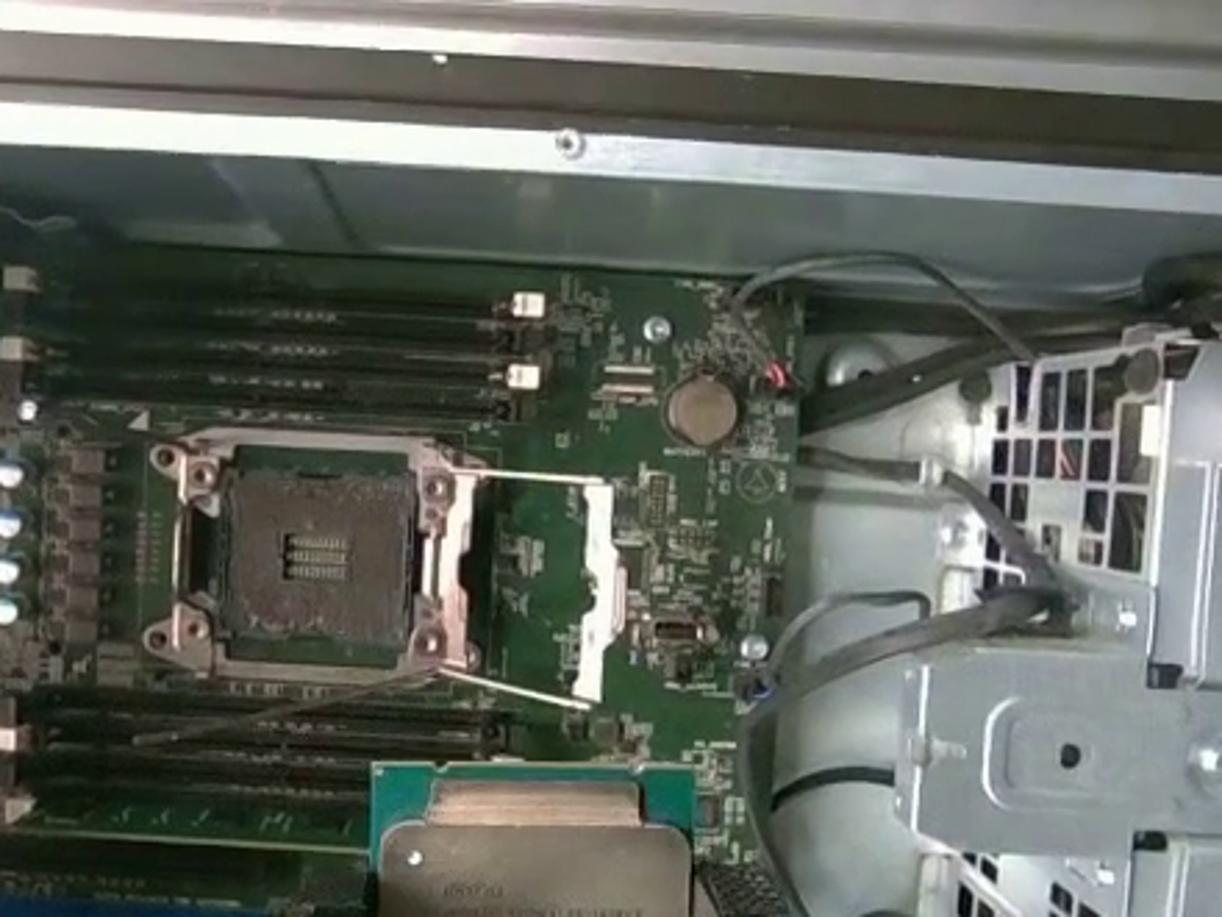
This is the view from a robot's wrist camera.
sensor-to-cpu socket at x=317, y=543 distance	33.4 cm
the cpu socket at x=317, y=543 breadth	8.7 cm
